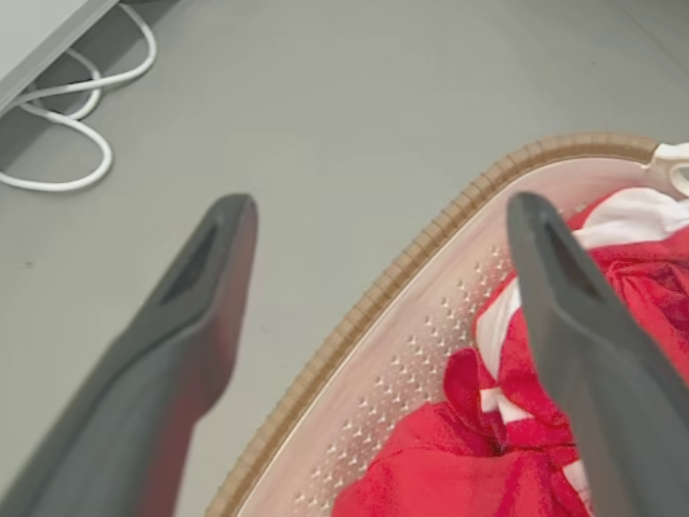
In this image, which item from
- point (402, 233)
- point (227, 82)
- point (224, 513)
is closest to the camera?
point (224, 513)

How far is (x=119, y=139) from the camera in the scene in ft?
1.952

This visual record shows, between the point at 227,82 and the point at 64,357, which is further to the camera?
the point at 227,82

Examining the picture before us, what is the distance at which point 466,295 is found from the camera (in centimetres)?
33.8

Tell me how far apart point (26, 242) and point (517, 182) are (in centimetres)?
45.1

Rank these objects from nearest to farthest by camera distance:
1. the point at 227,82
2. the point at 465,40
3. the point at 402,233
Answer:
the point at 402,233, the point at 465,40, the point at 227,82

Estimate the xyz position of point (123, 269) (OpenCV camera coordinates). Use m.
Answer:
(-0.173, 0.007, 0.538)

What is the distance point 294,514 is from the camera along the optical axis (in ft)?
1.027

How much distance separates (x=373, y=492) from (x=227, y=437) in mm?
164

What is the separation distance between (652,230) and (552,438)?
0.105 m

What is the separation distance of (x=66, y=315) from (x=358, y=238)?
23.9 centimetres

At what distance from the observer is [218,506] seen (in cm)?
27.3

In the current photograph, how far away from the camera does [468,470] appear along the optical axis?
291mm

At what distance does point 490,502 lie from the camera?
28.5 cm

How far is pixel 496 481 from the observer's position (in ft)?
0.949

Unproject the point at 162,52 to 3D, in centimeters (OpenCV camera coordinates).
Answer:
(-17.5, -19.9, 62.6)

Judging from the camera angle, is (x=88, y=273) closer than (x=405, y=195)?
No

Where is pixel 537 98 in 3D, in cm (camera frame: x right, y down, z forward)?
(15.0, -12.4, 48.6)

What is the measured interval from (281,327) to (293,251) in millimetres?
58

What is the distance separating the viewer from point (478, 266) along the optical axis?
329 millimetres

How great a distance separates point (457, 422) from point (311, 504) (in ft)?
0.261

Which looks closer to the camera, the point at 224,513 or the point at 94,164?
the point at 224,513

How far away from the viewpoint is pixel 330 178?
1.687 ft
